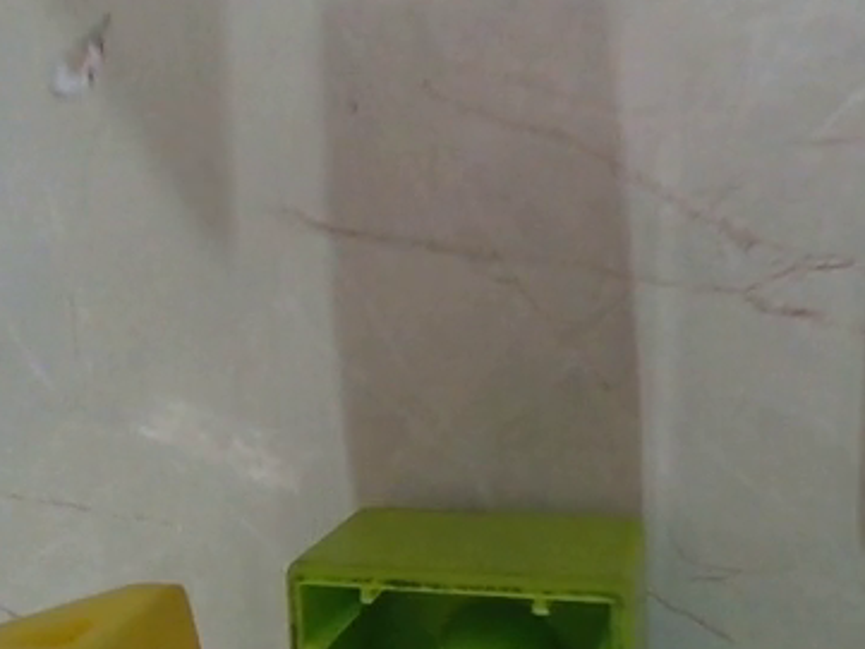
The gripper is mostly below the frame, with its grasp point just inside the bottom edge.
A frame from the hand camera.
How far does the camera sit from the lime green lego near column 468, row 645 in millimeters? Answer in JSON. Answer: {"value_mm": 88}
